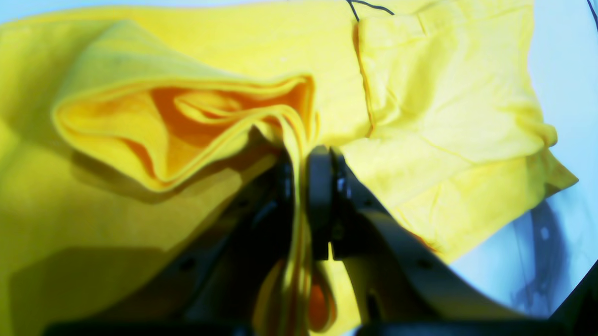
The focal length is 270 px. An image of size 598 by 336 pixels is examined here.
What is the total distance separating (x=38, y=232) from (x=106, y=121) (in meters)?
0.051

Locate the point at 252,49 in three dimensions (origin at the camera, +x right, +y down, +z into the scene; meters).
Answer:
(-0.027, -0.069, 0.157)

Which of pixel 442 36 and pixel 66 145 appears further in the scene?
pixel 442 36

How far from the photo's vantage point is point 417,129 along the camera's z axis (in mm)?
172

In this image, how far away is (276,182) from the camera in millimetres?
94

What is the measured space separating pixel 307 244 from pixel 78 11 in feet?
0.484

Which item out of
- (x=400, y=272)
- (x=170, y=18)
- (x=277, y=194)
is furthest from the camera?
(x=170, y=18)

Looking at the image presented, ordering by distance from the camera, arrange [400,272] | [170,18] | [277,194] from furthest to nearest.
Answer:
[170,18] → [277,194] → [400,272]

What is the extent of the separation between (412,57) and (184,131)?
0.153 m

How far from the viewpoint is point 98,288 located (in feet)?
0.368

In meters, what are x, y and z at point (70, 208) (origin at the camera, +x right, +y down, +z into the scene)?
(-0.094, 0.017, 0.112)

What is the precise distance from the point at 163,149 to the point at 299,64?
0.296ft

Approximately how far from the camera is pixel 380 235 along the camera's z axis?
2.73 inches

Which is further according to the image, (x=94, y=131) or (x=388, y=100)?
(x=388, y=100)

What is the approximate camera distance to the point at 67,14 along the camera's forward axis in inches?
4.80

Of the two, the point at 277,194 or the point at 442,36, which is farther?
the point at 442,36

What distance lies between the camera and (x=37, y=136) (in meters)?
0.110

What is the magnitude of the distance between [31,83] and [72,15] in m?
0.037

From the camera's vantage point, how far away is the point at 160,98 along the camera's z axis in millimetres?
118

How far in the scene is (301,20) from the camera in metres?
0.167

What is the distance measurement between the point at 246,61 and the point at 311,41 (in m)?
0.044

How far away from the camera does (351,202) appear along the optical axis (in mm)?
83

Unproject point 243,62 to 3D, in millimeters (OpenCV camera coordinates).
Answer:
(-31, -59, 152)
